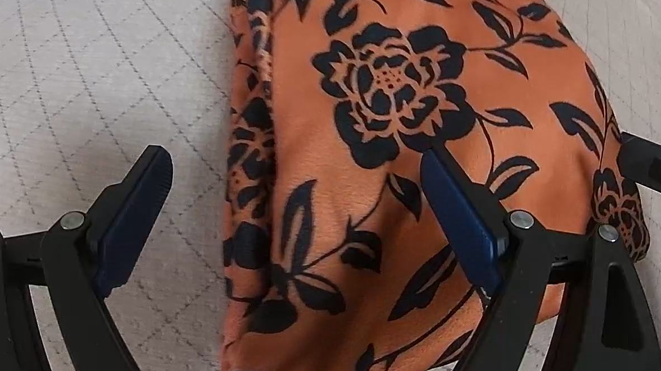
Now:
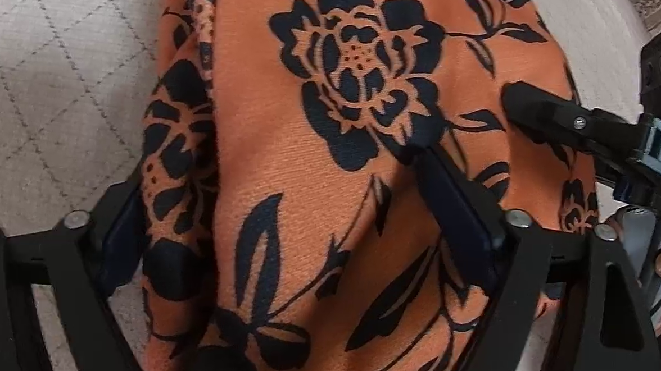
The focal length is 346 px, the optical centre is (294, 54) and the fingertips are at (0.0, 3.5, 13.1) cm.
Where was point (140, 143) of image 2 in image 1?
[226, 164]
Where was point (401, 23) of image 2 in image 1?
[425, 46]
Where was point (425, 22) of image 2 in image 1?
[447, 42]
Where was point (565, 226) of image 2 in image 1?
[599, 212]
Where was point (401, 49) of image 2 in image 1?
[428, 64]
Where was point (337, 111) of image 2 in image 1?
[363, 124]
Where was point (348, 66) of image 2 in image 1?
[379, 87]
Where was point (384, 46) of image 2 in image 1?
[413, 66]
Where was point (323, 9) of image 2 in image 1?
[357, 46]
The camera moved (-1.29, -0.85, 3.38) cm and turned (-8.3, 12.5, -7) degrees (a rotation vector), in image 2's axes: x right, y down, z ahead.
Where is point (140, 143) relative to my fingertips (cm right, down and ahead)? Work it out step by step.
Match in image 1: (226, 164)
Lens distortion: too large to triangulate
Depth ≈ 12.6 cm
Right of the camera ≈ -6.2 cm
Down from the camera ≈ 3.6 cm
Offset = (right, down, depth) - fingertips = (-6.2, 3.6, 12.6) - (0.0, 3.5, 13.1) = (-6.2, 0.1, -0.5) cm
If I closed now, would that point be between the fingertips? no
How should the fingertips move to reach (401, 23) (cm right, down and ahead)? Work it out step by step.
Match in image 1: (425, 46)
Lens distortion: small
With the camera's turn undone = (425, 46) rotated by (8.3, -12.5, 7) degrees = (348, 8)
Parallax in x = 348 - 401 = -53 px
Pixels from centre = 348 - 294 = 54 px
Depth = (focal length × move right - pixels from centre × move ahead) / parallax = (346 × (-1.29) - 54 × 3.38) / (-53) = (-446.34 - 182.52) / (-53) = -628.86 / (-53) = 11.9 cm
Right of the camera = (x - centre x) × depth / focal length = (401 - 294) × 11.9 / 346 = 3.7 cm
Down from the camera = (y - centre y) × depth / focal length = (23 - 54) × 11.9 / 346 = -1.1 cm
Offset = (right, down, depth) - fingertips = (3.7, -1.1, 11.9) - (0.0, 3.5, 13.1) = (3.7, -4.6, -1.2) cm
If I closed now, would that point be between the fingertips? no
